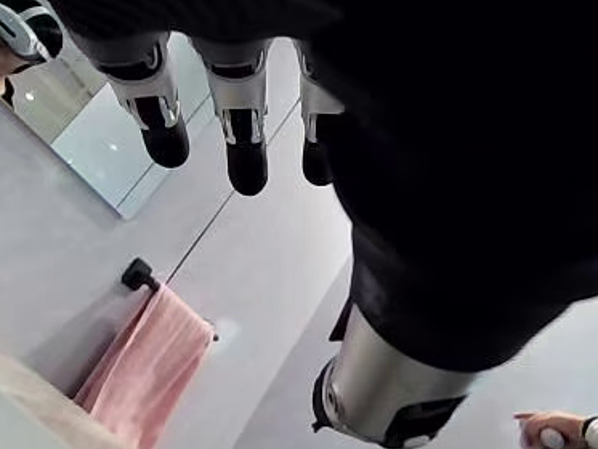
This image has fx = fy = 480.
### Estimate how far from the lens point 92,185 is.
30.5 inches

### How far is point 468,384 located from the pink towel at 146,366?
36.0 inches

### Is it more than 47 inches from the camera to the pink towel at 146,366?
No

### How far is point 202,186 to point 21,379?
18.7 inches

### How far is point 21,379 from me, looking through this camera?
26.1 inches

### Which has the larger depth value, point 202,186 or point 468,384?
Point 202,186

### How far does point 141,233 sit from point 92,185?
5.7 inches

